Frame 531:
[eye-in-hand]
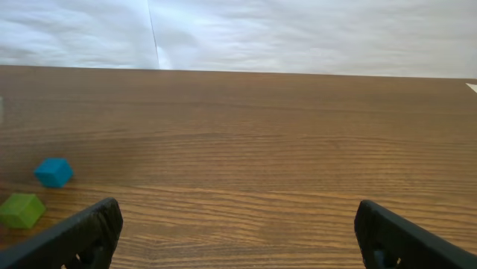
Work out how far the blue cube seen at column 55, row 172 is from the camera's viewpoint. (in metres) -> 0.302
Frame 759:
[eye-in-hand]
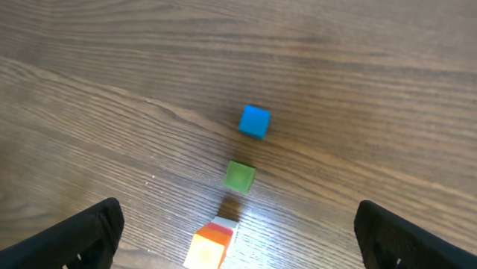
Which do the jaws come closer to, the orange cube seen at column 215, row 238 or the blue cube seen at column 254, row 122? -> orange cube
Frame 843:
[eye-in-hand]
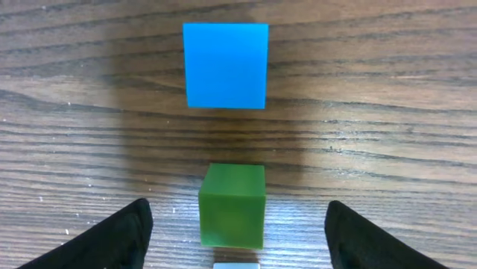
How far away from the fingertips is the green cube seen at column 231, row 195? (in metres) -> 0.011
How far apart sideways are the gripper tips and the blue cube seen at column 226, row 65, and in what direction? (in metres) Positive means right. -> -0.004
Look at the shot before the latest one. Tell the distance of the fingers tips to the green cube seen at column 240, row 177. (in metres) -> 0.141
